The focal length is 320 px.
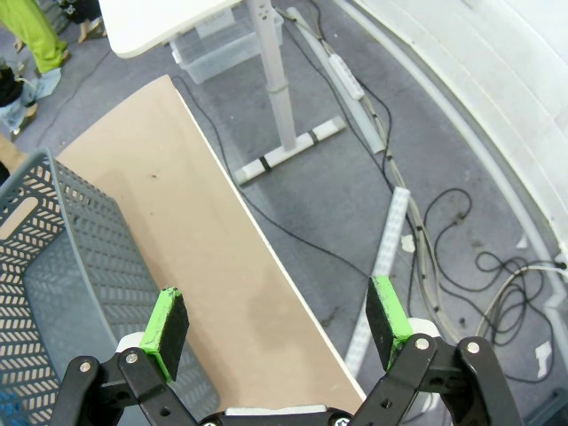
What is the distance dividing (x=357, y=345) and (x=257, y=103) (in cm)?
109.2

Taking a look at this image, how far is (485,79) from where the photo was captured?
3.288 ft

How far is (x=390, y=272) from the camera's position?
113.4 cm

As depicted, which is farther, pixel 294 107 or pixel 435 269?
pixel 294 107

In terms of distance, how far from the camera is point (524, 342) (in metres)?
0.987

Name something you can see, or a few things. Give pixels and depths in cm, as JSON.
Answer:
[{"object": "basket", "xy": [53, 267], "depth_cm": 34.3}]

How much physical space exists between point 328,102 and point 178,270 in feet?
3.979

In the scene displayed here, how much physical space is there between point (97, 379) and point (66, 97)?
7.060 ft

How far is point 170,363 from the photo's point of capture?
0.342ft

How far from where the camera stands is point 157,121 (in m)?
0.374

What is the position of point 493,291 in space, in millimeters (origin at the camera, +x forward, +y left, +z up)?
(1062, -824, -278)

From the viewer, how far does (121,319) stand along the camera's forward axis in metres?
0.216

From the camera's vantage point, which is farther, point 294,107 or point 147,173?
point 294,107

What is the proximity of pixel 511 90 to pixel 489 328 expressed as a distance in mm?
905

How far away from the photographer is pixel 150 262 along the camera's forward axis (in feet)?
1.083

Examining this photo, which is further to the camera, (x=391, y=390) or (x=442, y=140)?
(x=442, y=140)

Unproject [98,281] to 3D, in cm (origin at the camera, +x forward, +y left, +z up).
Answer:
(21.5, 14.1, -4.7)

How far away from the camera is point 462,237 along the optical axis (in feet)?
3.716
